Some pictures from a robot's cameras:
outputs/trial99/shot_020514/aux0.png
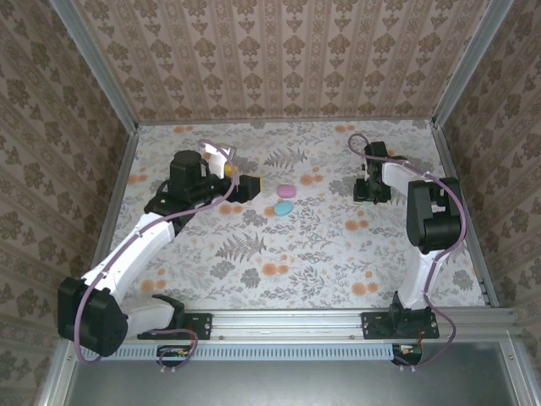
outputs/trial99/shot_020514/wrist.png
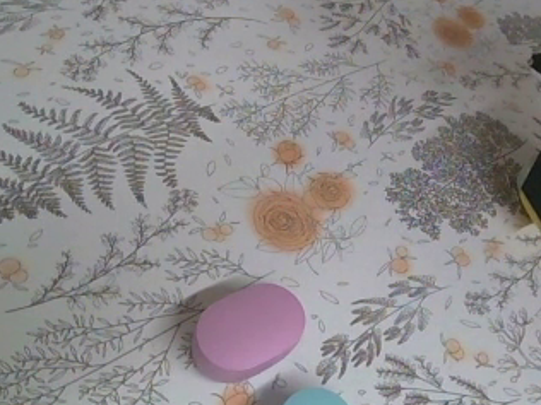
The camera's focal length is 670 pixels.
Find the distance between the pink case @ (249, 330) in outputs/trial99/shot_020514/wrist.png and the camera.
Approx. 343 mm
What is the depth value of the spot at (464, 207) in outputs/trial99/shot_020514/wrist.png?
Approx. 462 mm
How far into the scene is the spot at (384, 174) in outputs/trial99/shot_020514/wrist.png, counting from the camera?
Approx. 462 mm
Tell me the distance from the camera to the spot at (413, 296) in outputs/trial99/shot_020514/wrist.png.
Approx. 406 mm
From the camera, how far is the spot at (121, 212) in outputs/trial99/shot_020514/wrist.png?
Approx. 395 mm
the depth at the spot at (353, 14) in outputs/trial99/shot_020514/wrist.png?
Approx. 566 mm
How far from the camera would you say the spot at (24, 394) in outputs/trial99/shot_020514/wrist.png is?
Approx. 326 mm
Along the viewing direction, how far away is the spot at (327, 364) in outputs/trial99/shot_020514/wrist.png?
Approx. 367 mm
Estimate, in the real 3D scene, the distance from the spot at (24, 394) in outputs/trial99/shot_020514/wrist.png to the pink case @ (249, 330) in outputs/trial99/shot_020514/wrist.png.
Approx. 105 mm
